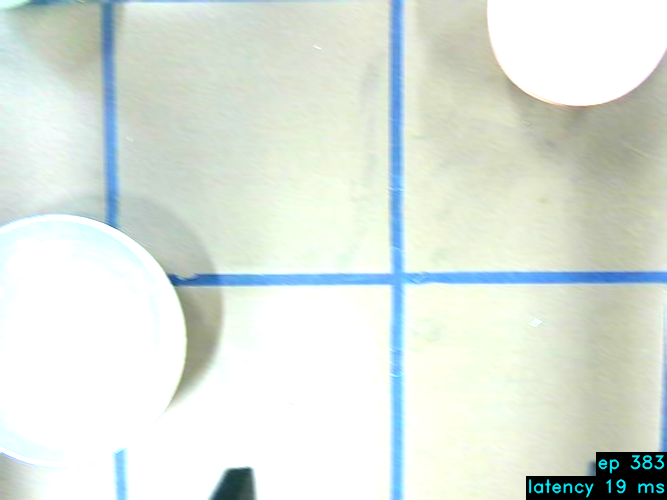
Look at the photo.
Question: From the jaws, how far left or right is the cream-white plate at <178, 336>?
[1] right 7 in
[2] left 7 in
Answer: [2] left 7 in

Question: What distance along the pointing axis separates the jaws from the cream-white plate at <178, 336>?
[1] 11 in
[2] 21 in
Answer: [1] 11 in

